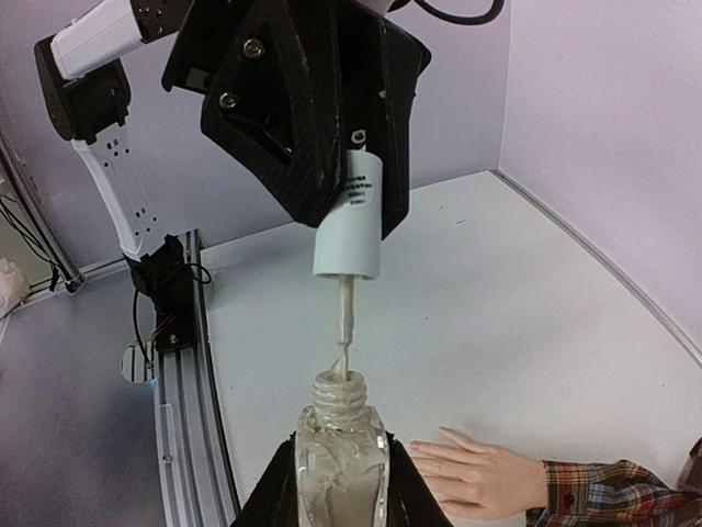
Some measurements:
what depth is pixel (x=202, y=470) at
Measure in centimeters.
Roughly 40.1 centimeters from the viewpoint.
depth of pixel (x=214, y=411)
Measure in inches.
18.4 inches from the camera.
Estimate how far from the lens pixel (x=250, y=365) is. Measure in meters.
I'd say 0.530 meters.
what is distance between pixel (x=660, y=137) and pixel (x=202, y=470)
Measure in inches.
I get 33.0 inches.
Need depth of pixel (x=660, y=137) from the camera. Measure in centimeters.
Somewhere near 44.2 centimeters.
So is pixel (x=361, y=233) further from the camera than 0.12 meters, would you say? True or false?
False
